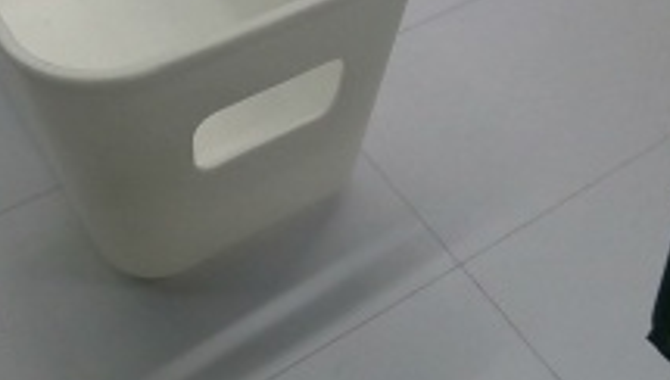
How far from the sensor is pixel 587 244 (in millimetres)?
225

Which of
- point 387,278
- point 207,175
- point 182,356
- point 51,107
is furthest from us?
point 387,278

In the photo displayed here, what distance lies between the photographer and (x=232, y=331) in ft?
0.637

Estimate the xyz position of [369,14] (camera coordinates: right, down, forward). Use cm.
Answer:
(0.7, -3.8, 15.2)

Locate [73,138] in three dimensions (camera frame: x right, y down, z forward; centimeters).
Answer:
(-5.5, -1.1, 13.8)

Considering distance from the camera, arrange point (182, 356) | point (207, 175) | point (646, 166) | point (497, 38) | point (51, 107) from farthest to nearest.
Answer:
point (497, 38) > point (646, 166) > point (182, 356) > point (207, 175) > point (51, 107)

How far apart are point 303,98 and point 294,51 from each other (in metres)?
0.099

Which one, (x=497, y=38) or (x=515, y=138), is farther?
(x=497, y=38)

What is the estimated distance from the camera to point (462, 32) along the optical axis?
278 millimetres

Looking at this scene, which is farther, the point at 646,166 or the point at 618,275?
the point at 646,166

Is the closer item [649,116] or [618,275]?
[618,275]

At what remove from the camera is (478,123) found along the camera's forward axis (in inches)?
9.89

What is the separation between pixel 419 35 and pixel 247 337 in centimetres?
14.3

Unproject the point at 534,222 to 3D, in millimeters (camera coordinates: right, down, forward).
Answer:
(65, 11, 228)

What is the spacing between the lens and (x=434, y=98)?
256mm

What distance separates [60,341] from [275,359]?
6.3 cm

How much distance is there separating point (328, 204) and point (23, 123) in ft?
0.363

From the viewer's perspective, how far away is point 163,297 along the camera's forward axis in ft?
0.650

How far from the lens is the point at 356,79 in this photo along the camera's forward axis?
173mm

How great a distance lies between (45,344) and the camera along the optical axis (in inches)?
7.30

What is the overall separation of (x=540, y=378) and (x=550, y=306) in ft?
0.079

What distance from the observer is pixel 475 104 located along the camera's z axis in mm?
256
